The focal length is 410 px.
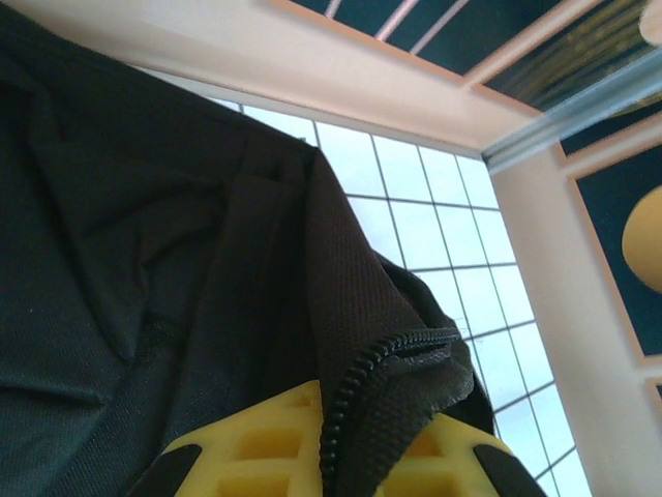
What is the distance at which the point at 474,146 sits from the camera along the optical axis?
76.6cm

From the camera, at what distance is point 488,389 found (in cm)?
55.0

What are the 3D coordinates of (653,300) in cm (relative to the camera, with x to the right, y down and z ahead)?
(50.3, 7.7, 62.8)

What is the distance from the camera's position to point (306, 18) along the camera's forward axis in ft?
1.295

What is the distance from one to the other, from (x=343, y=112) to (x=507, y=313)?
396mm

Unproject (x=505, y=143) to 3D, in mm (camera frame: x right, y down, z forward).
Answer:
(336, -205, 776)

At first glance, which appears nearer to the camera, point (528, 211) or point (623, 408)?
point (623, 408)

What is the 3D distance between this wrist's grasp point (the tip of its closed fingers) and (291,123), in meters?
0.435

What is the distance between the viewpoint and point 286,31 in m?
0.405

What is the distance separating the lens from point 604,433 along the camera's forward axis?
0.672 meters

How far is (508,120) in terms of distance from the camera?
2.302 feet

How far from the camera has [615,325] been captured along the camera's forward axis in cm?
66.4

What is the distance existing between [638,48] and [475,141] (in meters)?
0.259

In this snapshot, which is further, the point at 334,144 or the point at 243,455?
the point at 334,144

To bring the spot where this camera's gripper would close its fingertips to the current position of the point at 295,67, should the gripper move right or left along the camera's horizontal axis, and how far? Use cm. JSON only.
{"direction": "left", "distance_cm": 3.9}

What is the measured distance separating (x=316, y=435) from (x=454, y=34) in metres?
0.506

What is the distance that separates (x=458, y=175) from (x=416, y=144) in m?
0.102

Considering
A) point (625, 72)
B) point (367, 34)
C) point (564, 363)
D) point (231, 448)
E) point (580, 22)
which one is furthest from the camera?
point (564, 363)

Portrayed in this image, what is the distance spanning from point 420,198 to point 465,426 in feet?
1.799

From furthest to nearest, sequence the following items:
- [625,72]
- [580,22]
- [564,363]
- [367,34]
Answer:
1. [564,363]
2. [625,72]
3. [580,22]
4. [367,34]

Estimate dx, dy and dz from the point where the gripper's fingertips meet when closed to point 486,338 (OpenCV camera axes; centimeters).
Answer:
(22.5, 9.1, 49.2)

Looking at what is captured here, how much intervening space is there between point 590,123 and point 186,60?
2.127 ft

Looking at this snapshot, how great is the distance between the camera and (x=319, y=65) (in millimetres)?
463

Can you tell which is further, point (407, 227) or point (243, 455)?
point (407, 227)

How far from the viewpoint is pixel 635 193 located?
2.113ft

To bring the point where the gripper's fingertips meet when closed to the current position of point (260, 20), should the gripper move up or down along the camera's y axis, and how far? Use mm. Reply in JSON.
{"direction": "up", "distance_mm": 253}

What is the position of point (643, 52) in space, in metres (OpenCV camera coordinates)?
(0.457, -0.288, 0.589)
